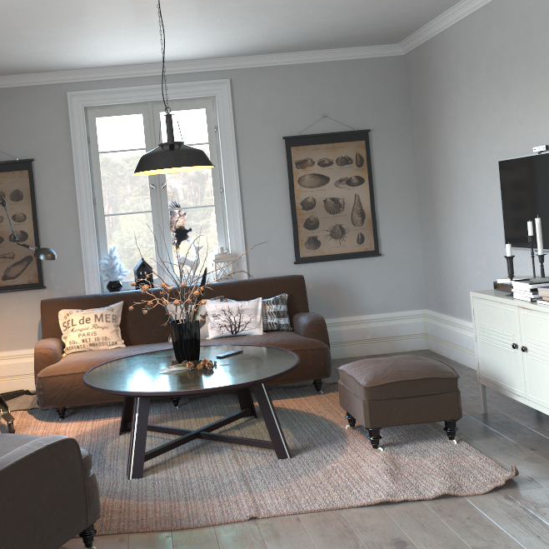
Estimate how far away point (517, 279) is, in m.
4.47
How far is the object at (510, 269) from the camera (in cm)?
427.0
